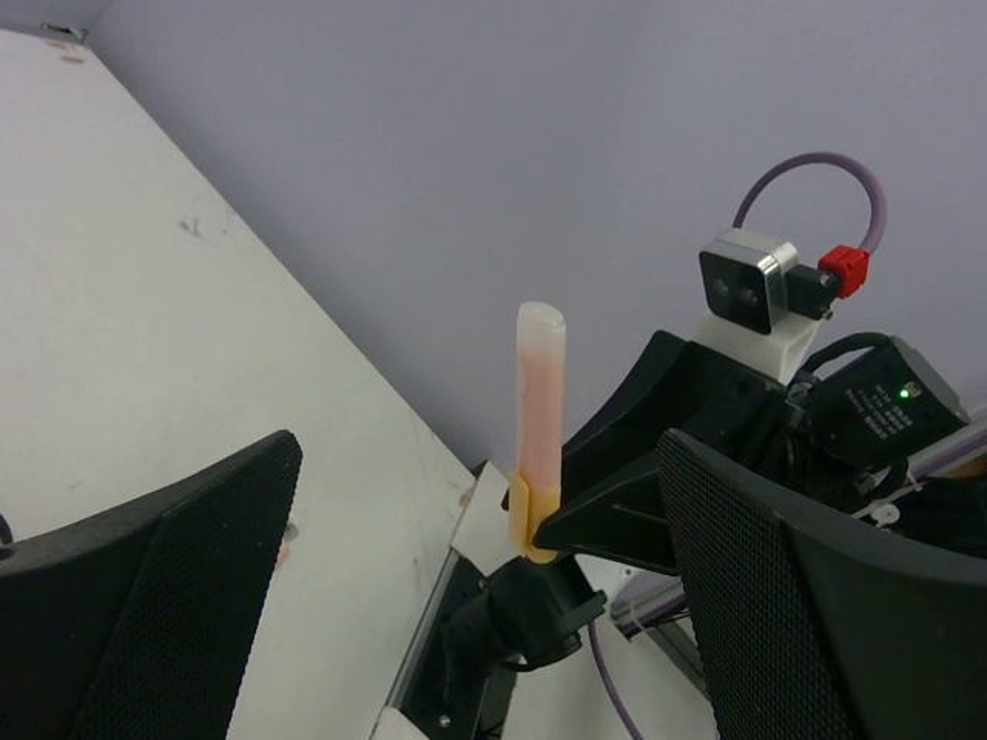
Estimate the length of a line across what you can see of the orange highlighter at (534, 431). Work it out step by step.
Real span: about 1.7 cm
Endpoints: (519, 431), (562, 433)
Span in the image = sqrt((562 - 519)^2 + (433 - 431)^2) = 43 px
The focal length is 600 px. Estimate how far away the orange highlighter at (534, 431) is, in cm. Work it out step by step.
Depth = focal length * real span / span in the image = 600 * 1.7 / 43 = 23.7 cm
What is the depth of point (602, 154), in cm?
68.0
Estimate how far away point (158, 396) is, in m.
0.478
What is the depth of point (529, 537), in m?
0.256
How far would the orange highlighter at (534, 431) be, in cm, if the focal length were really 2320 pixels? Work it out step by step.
Depth = focal length * real span / span in the image = 2320 * 1.7 / 43 = 91.7 cm
